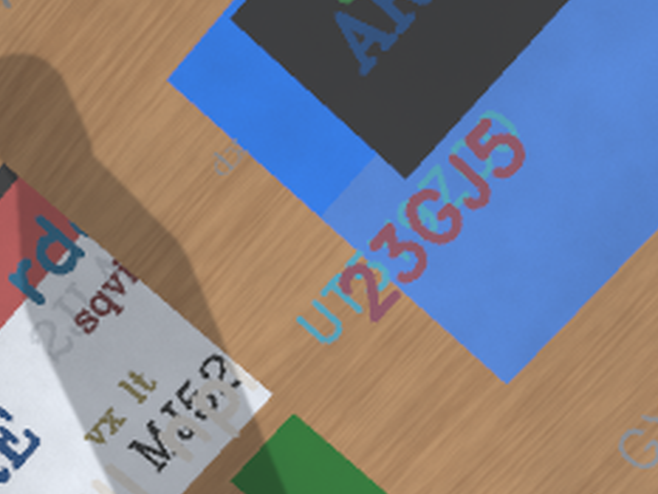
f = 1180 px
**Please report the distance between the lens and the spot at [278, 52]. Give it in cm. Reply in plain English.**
The camera sees the spot at [278, 52] at a depth of 42.5 cm.

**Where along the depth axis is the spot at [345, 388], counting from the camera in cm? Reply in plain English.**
The spot at [345, 388] lies at roughly 44.2 cm from the camera.

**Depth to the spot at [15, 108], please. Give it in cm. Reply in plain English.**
The distance from the camera to the spot at [15, 108] comes out to 43.6 cm.

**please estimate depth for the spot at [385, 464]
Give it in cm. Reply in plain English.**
The estimated depth of the spot at [385, 464] from the camera is 44.6 cm.

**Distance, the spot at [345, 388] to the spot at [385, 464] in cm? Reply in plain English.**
A string stretched from the spot at [345, 388] to the spot at [385, 464] would measure 3.3 cm.

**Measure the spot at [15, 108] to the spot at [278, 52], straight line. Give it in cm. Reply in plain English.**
Between the spot at [15, 108] and the spot at [278, 52], the distance is 9.7 cm.

